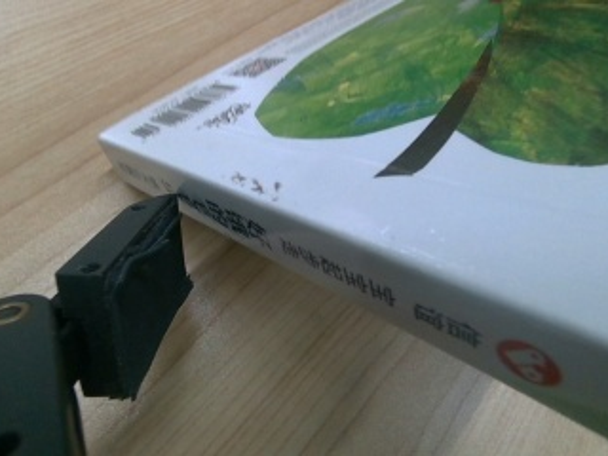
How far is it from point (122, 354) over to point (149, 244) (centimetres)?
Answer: 2.2 cm
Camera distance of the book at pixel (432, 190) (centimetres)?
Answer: 7.6 cm
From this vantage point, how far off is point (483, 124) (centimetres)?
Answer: 8.8 cm
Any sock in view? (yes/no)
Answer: no
